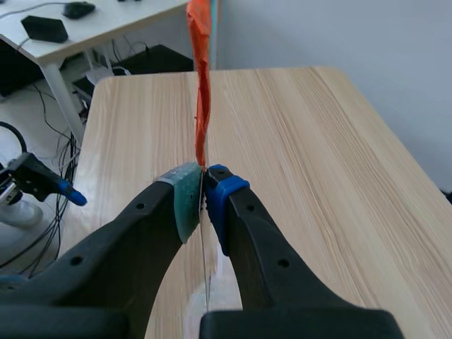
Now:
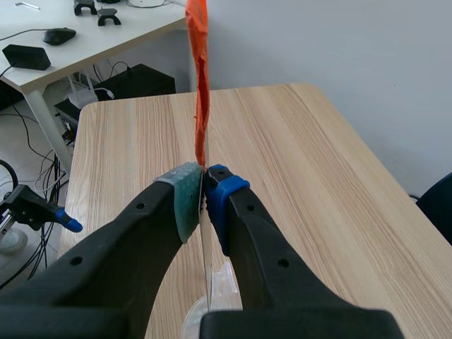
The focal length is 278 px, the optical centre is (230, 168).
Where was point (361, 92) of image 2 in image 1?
[389, 79]
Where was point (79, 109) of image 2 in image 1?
[95, 85]
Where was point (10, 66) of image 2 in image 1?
[29, 38]
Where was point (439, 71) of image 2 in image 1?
out of view
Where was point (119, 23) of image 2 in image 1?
[139, 0]
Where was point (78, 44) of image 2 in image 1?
[96, 19]
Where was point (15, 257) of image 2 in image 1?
[31, 231]
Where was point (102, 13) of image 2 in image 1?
out of view
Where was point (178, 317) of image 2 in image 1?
[184, 299]
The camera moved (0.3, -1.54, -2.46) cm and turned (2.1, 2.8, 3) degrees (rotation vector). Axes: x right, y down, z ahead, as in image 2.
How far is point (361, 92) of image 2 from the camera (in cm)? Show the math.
In image 1: (389, 79)
Lens distortion: small
Corrected for the turn = (389, 79) rotated by (-2.1, -2.8, -3) degrees = (365, 85)
Disparity in y = 85 − 92 = -7 px, too small to triangulate
Estimated depth ≈ 82.4 cm
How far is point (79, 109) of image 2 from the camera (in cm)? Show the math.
In image 1: (95, 85)
Lens distortion: small
Corrected for the turn = (95, 85) rotated by (-2.1, -2.8, -3) degrees = (75, 102)
Disparity in y = 102 − 109 = -7 px, too small to triangulate
Estimated depth ≈ 104.2 cm
